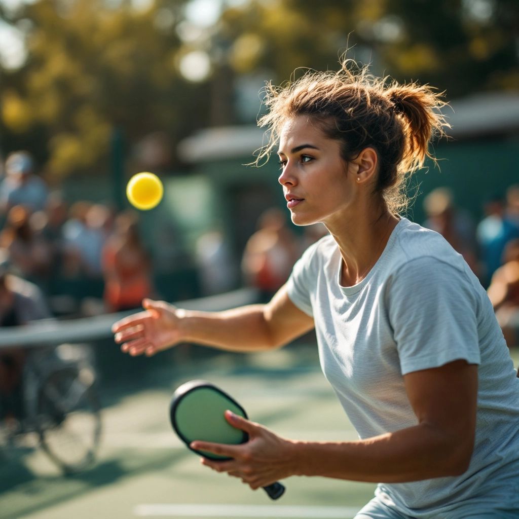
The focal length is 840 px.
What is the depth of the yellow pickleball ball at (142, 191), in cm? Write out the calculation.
Opposite edges: (144, 172), (144, 210)
Physical span ≈ 19.1 cm
Span in the image = 210 − 172 = 38 px
Depth = focal length × physical span ÷ span in the image = 840 × 19.1 ÷ 38 = 422.2 cm
